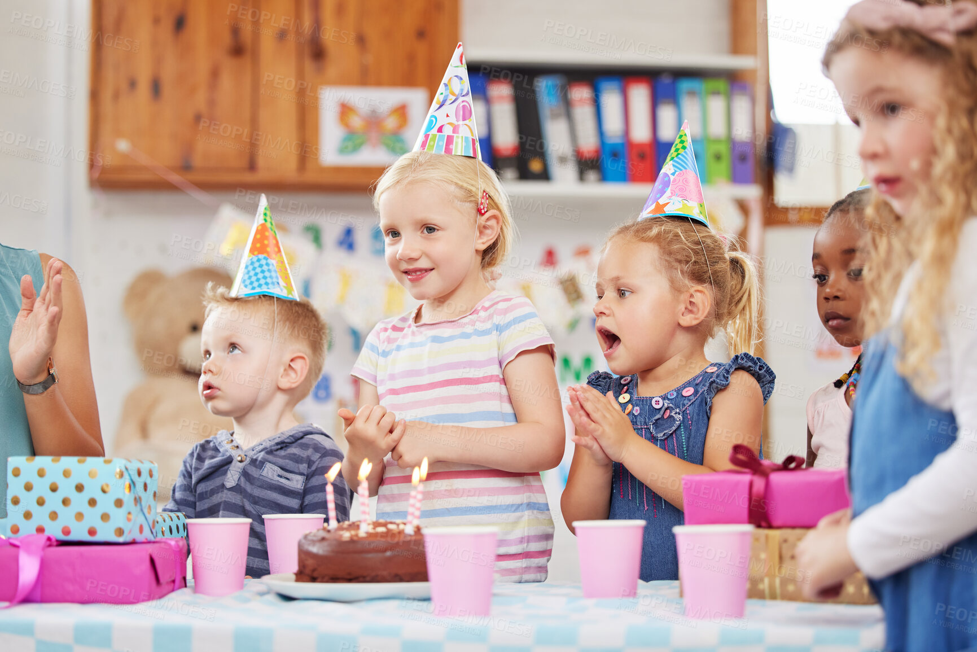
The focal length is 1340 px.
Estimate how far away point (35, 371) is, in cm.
200.0
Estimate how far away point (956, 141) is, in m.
1.46
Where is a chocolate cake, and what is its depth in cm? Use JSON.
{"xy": [363, 554], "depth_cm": 163.9}
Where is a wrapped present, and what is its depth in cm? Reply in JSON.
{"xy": [764, 493], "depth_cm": 162.5}
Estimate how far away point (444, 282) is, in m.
2.24
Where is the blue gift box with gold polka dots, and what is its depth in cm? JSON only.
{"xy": [82, 498], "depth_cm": 165.5}
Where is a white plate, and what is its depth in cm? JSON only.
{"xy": [345, 589], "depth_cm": 159.0}
